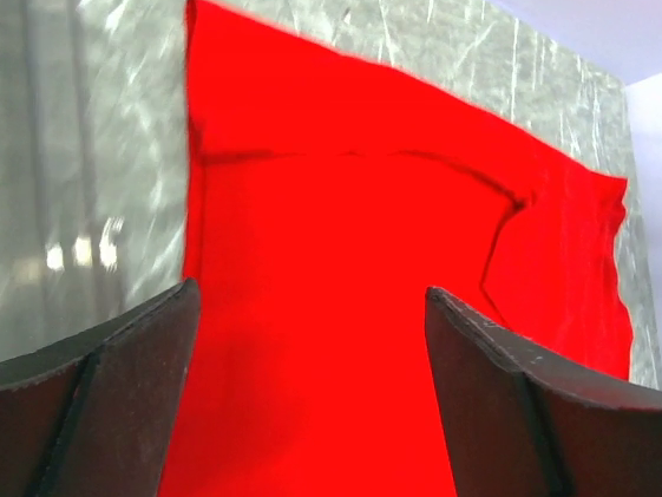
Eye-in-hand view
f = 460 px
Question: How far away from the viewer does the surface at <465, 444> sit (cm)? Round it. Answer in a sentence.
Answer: Along the camera's viewing axis, the surface at <465, 444> is 11 cm out.

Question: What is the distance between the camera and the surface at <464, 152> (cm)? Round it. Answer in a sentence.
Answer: The range from the camera to the surface at <464, 152> is 44 cm.

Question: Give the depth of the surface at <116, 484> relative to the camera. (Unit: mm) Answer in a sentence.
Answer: From where the picture was taken, the surface at <116, 484> is about 95 mm away.

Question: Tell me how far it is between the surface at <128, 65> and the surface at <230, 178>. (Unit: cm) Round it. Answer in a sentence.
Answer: The straight-line distance between the surface at <128, 65> and the surface at <230, 178> is 9 cm.

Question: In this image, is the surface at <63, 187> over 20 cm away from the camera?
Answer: yes

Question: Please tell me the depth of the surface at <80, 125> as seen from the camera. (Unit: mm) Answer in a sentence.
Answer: The surface at <80, 125> sits 245 mm from the camera.

